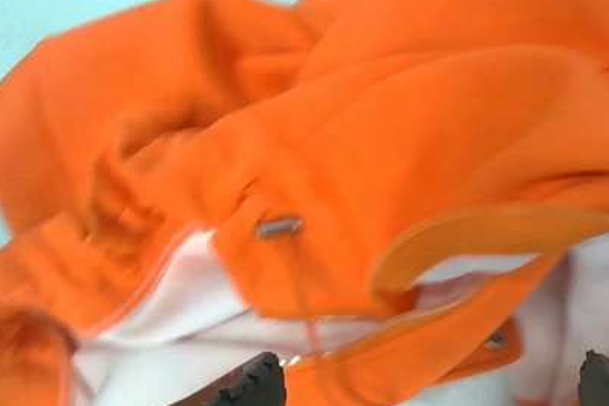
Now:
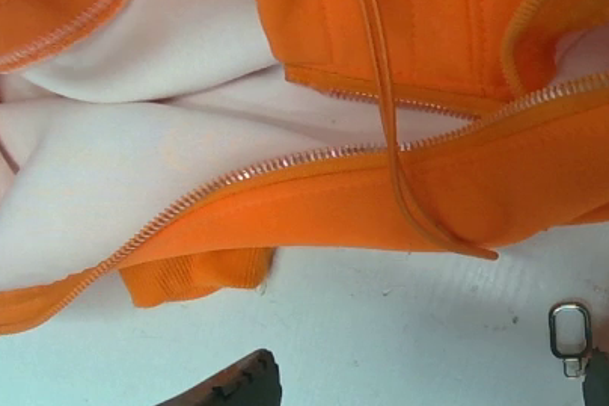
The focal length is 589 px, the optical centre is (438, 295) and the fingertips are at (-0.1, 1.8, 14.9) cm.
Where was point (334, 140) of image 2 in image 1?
[290, 352]
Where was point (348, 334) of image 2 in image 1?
out of view
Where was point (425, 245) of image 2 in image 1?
out of view
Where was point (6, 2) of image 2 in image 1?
[89, 298]
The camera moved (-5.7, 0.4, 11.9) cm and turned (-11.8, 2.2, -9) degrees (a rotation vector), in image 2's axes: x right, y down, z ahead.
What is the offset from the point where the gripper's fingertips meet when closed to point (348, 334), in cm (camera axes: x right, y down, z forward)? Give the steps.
Same point in image 1: out of view, so can't triangulate
Depth by eye ≈ 26.3 cm
Right of the camera = (x − centre x) × depth / focal length = (348 − 438) × 26.3 / 589 = -4.0 cm
Down from the camera = (y − centre y) × depth / focal length = (334 − 295) × 26.3 / 589 = 1.7 cm
Offset = (right, down, depth) − fingertips = (-4.0, 1.7, 26.3) − (-0.1, 1.8, 14.9) = (-3.9, -0.1, 11.4) cm
If I closed now, would that point be between the fingertips? no
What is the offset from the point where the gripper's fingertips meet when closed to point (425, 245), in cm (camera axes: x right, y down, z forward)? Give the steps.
Same point in image 1: out of view, so can't triangulate
Depth by eye ≈ 20.5 cm
Right of the camera = (x − centre x) × depth / focal length = (425 − 438) × 20.5 / 589 = -0.5 cm
Down from the camera = (y − centre y) × depth / focal length = (245 − 295) × 20.5 / 589 = -1.7 cm
Offset = (right, down, depth) − fingertips = (-0.5, -1.7, 20.5) − (-0.1, 1.8, 14.9) = (-0.4, -3.5, 5.6) cm
If I closed now, would that point be between the fingertips? no
